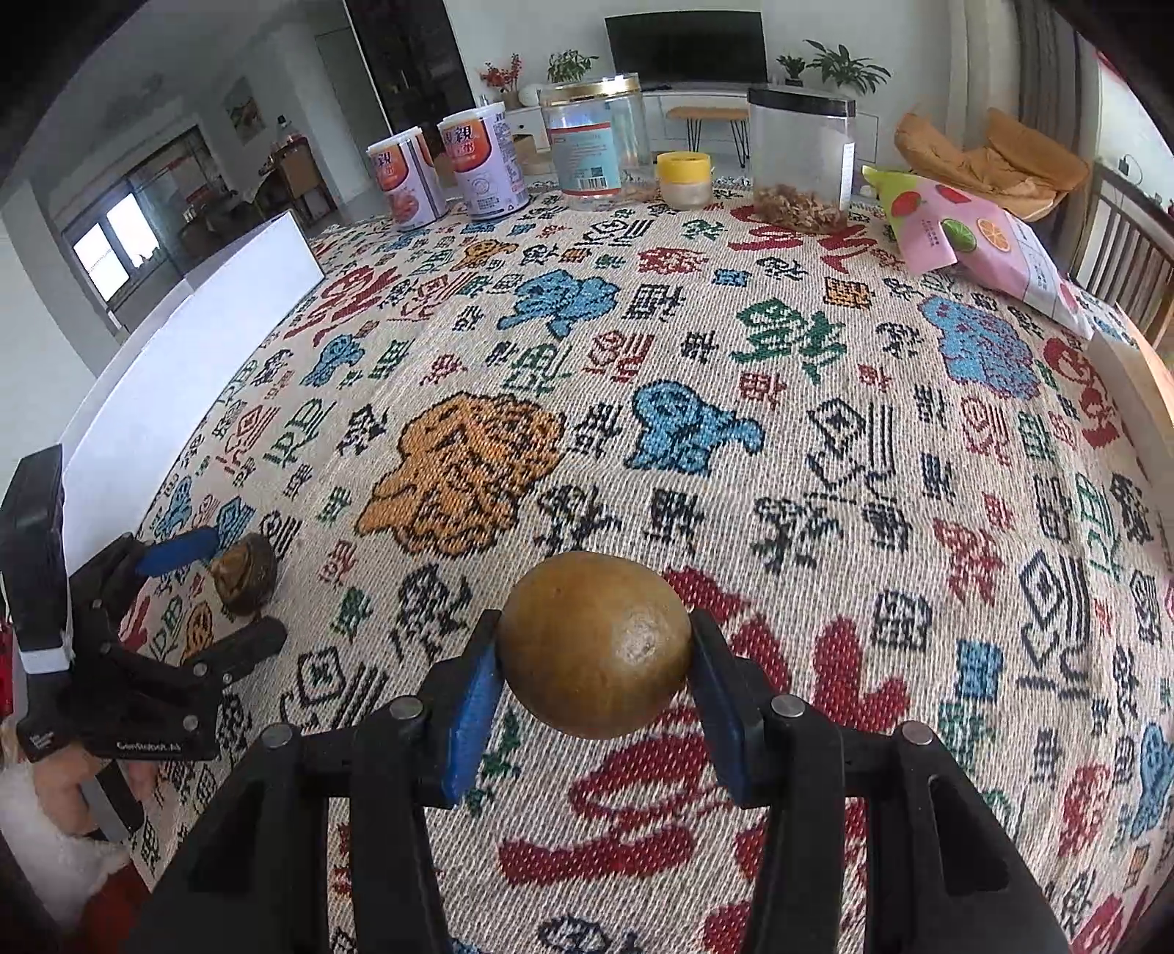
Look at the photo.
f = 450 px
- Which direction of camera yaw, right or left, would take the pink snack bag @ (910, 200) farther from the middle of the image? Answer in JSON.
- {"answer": "left"}
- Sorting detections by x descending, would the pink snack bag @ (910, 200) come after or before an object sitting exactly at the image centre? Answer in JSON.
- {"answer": "before"}
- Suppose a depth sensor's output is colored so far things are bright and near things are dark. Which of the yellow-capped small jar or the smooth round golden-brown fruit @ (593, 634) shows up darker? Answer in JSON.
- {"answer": "the smooth round golden-brown fruit"}
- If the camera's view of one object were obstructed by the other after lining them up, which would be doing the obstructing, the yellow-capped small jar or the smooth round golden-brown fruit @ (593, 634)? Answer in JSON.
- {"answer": "the smooth round golden-brown fruit"}
